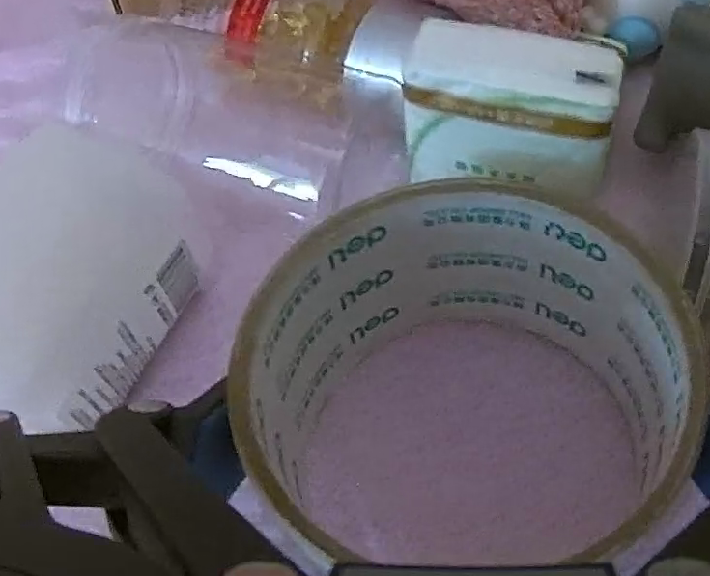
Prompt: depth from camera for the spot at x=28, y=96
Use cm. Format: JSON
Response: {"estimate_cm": 25.1}

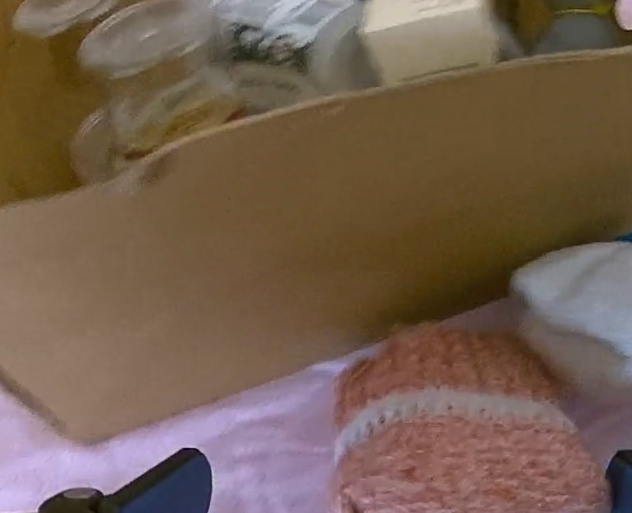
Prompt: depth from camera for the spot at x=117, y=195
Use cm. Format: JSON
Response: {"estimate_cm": 11.4}

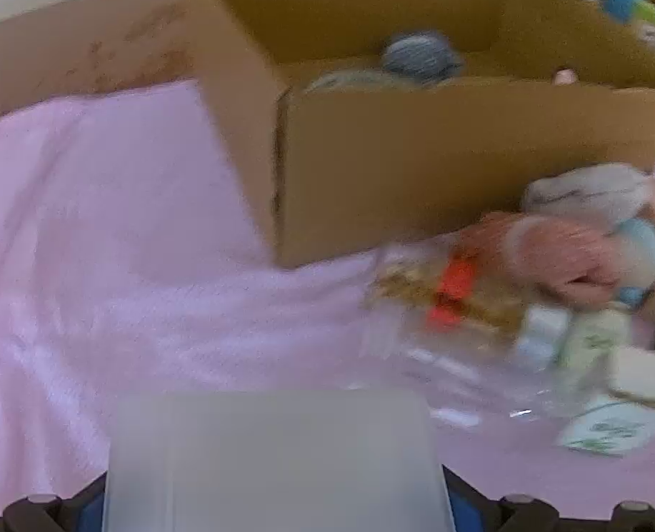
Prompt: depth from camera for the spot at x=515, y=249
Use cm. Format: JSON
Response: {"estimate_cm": 23.5}

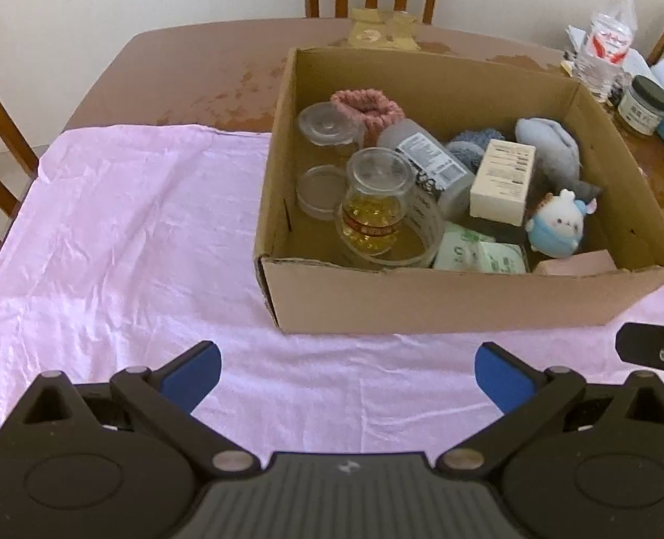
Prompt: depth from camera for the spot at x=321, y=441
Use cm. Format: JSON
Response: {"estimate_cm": 24.7}

